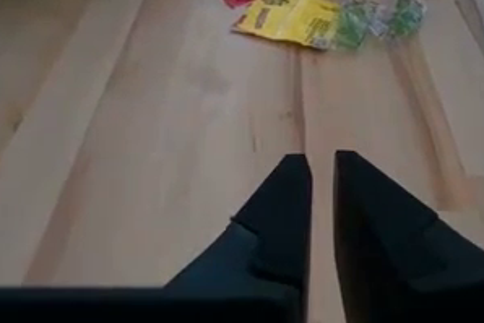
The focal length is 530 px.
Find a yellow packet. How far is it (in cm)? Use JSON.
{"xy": [289, 15], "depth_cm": 42.4}
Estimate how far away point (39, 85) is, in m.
0.372
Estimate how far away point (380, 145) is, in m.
0.324
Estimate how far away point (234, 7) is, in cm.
45.2
